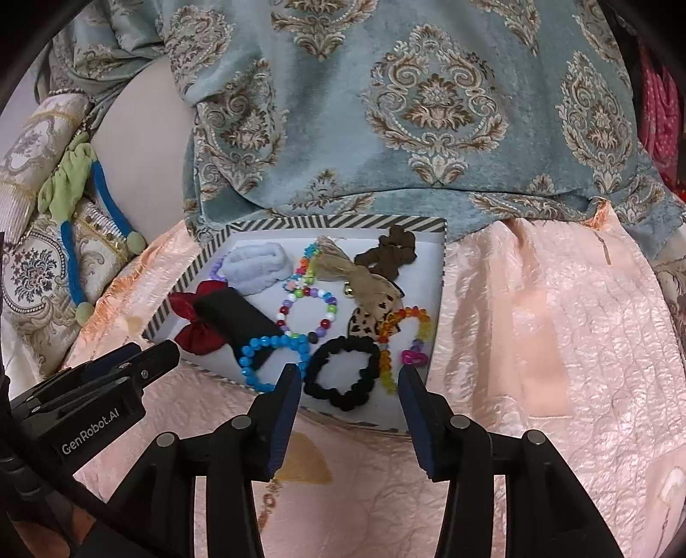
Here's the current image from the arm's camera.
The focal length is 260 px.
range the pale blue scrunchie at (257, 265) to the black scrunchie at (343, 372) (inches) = 6.1
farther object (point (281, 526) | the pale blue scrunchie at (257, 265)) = pale blue scrunchie at (257, 265)
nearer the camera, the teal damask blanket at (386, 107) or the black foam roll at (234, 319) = black foam roll
